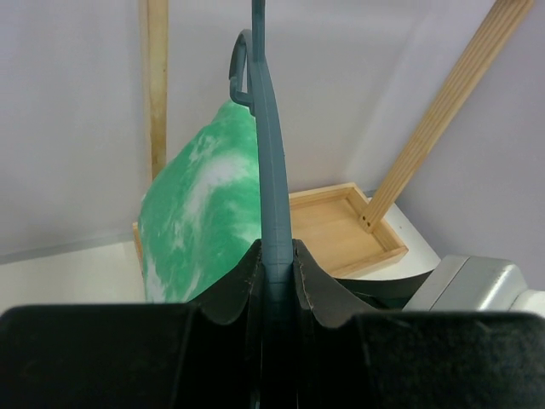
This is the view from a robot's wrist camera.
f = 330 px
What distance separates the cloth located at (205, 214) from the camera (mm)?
About 220 millimetres.
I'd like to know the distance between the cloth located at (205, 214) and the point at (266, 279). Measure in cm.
About 12.1 centimetres.
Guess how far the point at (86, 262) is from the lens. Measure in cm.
About 62.5 centimetres.
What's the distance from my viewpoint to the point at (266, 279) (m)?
About 0.108 metres.
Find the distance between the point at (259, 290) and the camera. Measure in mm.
About 98 millimetres.
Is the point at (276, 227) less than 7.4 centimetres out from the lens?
Nope.
